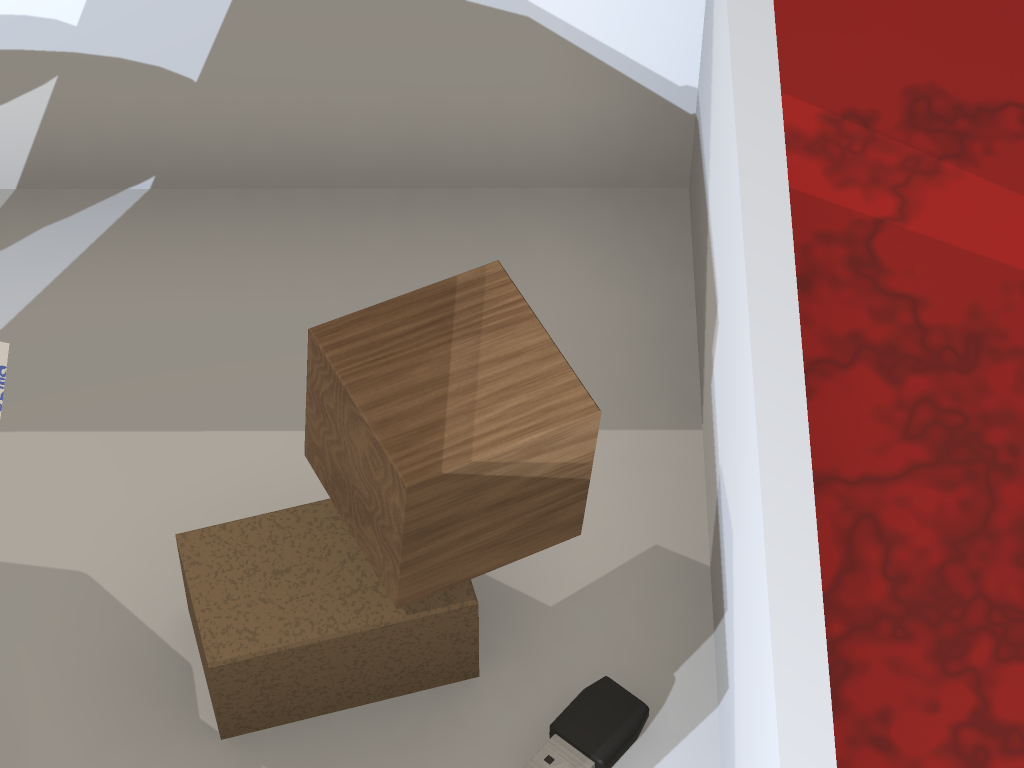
**How much is the distance from the cube at [448, 432] to the box at [312, 621], in centimeters? A rough figure will do.**
roughly 6 cm

**Relative to the camera, is the box at [312, 621] nearer than the point at [339, 159]? (yes/no)**
yes

**Find the real distance, not the image one, between the point at [253, 442] and the point at [362, 659]. [centimeters] A rough figure will do.**
roughly 8 cm

**Please report the distance between the lens and the point at [362, 659]. [centimeters] A rough figure will do.**
roughly 63 cm

**Tell me the distance between the point at [728, 583] and the point at [339, 159]. [centimeters] A rough figure will do.**
roughly 18 cm

**The cube at [448, 432] closer than 100 cm to the lens? (yes/no)**
yes

**distance camera the point at [82, 66]
[centimeters] A rough figure will do.**
roughly 70 cm

